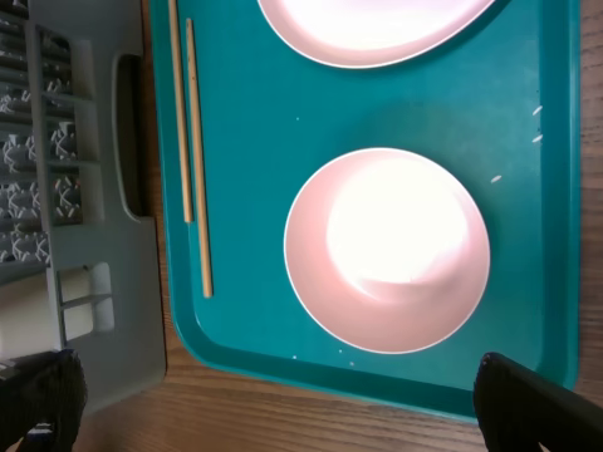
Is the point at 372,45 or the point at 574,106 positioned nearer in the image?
the point at 574,106

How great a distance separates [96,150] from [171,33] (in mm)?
121

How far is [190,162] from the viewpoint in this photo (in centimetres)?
35.5

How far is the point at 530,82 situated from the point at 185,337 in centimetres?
32.1

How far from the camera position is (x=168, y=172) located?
35.8 cm

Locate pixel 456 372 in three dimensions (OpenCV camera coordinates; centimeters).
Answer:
(10.0, 9.5, 27.0)

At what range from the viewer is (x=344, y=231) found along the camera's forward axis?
11.24 inches

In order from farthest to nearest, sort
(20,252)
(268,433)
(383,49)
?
(20,252), (268,433), (383,49)

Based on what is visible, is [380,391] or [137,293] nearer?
[380,391]

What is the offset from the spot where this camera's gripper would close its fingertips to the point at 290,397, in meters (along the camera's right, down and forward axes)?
(-0.003, 0.106, 0.239)

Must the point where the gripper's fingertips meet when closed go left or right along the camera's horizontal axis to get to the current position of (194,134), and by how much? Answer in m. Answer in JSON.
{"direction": "left", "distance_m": 0.088}

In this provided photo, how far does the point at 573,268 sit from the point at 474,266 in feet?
0.16

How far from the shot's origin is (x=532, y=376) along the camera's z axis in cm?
8.0

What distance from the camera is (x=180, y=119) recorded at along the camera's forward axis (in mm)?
351

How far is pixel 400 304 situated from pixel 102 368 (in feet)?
0.84

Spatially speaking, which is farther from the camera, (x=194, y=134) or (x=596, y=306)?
(x=194, y=134)

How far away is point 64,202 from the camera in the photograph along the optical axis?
32.1 cm

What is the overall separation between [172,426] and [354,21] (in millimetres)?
398

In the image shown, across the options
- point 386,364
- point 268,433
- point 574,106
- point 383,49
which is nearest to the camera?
point 574,106

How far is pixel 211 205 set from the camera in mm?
351

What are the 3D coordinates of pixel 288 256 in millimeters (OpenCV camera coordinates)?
(-9, 20, 263)

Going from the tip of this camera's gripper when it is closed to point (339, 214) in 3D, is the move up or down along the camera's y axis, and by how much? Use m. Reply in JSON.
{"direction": "up", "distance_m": 0.043}

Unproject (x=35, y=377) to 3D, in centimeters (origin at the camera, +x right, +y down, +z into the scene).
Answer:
(-5.1, 2.9, 7.5)

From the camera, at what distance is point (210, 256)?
1.170ft

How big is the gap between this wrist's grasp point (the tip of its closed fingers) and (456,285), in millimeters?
184

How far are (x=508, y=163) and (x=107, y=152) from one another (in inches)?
12.09

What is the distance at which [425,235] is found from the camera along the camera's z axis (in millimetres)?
266
